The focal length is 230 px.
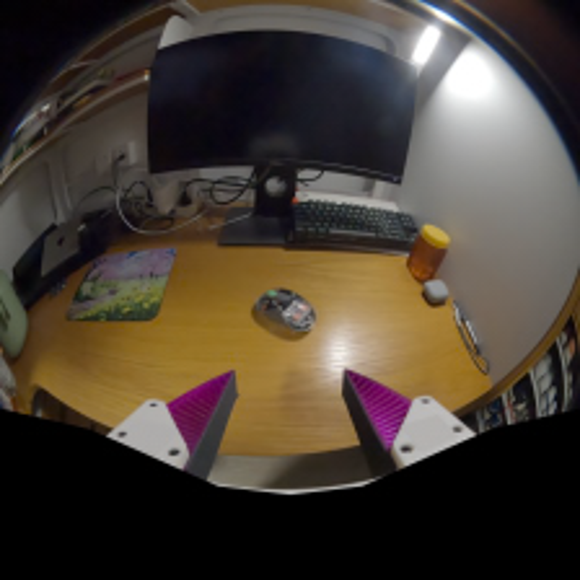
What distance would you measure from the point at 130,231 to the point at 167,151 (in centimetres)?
30.0

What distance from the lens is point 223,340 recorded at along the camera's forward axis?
327 millimetres

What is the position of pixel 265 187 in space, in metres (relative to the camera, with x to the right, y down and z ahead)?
(-0.063, -0.254, 0.527)

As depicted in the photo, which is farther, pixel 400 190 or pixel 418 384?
pixel 400 190

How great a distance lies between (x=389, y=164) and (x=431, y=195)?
180 mm

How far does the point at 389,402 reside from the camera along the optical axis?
0.10 metres

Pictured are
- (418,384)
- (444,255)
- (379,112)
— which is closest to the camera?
(418,384)

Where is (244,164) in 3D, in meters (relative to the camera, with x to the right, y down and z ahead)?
(-0.090, -0.246, 0.393)

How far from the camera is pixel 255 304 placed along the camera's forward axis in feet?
1.26

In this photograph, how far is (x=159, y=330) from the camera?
1.060 ft

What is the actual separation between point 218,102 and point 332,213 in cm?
36.9

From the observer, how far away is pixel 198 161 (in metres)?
0.37

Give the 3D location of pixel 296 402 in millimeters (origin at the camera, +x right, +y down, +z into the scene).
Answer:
(8, 148, 271)

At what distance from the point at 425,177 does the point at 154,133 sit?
678 mm

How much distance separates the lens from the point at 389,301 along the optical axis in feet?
1.38

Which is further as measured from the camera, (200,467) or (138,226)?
(138,226)

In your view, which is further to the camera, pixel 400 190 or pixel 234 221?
pixel 400 190

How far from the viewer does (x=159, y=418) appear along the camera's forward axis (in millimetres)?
83

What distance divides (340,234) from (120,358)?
50.0 cm

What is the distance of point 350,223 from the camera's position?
51.2 centimetres

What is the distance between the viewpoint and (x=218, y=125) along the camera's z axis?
0.33 m

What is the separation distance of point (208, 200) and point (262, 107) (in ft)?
1.23

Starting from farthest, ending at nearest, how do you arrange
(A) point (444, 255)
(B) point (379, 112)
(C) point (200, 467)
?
(A) point (444, 255), (B) point (379, 112), (C) point (200, 467)
